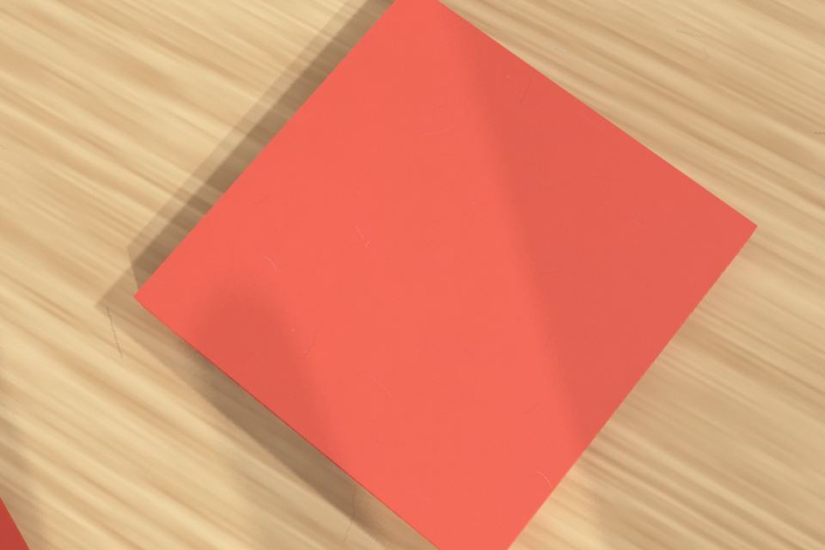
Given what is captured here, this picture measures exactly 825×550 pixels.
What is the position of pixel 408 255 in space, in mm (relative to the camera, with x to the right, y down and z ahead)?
(-1, -4, 303)

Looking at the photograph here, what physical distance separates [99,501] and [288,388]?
0.05m

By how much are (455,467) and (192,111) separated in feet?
0.37

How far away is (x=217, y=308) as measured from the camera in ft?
0.99

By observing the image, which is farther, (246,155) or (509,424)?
(246,155)

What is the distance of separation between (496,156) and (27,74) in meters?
0.12

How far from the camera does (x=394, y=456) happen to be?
0.29m

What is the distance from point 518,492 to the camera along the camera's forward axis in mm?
287

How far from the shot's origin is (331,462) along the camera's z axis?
30.0cm

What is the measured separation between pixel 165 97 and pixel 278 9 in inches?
1.45

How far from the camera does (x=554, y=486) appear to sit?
28.7 cm

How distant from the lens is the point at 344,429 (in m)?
0.29

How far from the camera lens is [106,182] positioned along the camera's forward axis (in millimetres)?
323

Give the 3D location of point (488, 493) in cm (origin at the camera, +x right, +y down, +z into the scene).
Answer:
(1.7, 4.8, 28.7)

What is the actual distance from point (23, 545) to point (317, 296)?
0.286ft

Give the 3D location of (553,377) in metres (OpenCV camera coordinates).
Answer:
(0.032, 0.023, 0.294)

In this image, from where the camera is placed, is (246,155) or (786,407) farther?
(246,155)

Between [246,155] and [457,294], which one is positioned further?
[246,155]

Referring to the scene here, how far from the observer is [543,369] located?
29.4 centimetres

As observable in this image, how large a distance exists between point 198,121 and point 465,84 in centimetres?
6.8

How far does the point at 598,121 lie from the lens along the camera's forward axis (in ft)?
1.02
